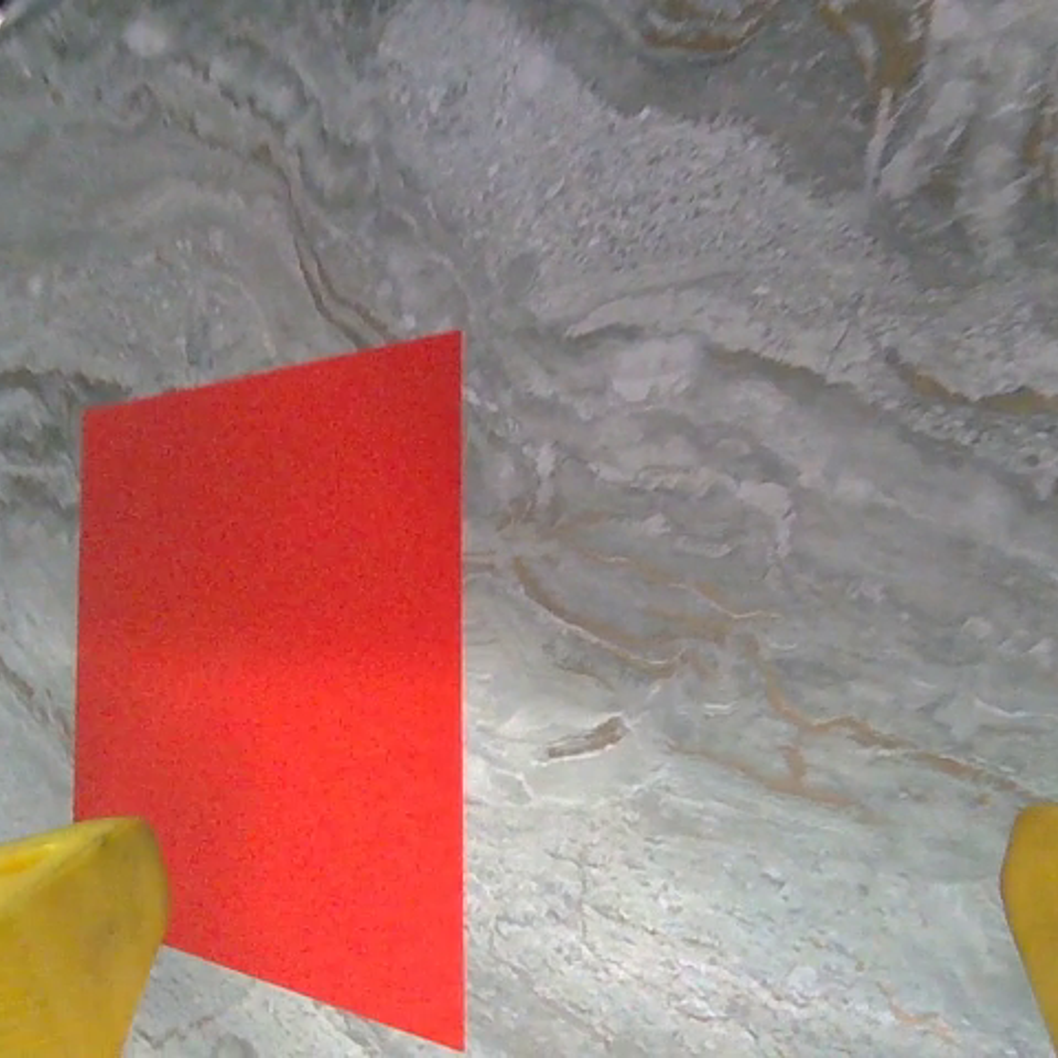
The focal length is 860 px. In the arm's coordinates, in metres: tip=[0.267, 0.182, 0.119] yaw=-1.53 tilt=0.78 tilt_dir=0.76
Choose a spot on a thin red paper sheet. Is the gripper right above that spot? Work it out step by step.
Thin red paper sheet: pixel (272, 530)
Where the gripper would land: (855, 743)
Error right in the image ~ -0.183 m
Error up in the image ~ 0.060 m
Image right, in the arm's axes = (cos(yaw), sin(yaw)) = (cos(-1.53), sin(-1.53)) = (0.041, -0.999)
Image up, in the arm's axes = (-sin(yaw), cos(yaw)) = (0.999, 0.041)
Move = error right * image right + error up * image up = -0.183 * (0.041, -0.999) + 0.060 * (0.999, 0.041) = (0.052, 0.185) m
Goal = tip + move = (0.267, 0.182) + (0.052, 0.185) = (0.319, 0.367) m
Length of the move = sqrt(0.052**2 + 0.185**2) = 0.192 m
Lined up (within 0.02 m)? 0.192 >= 0.02, so no
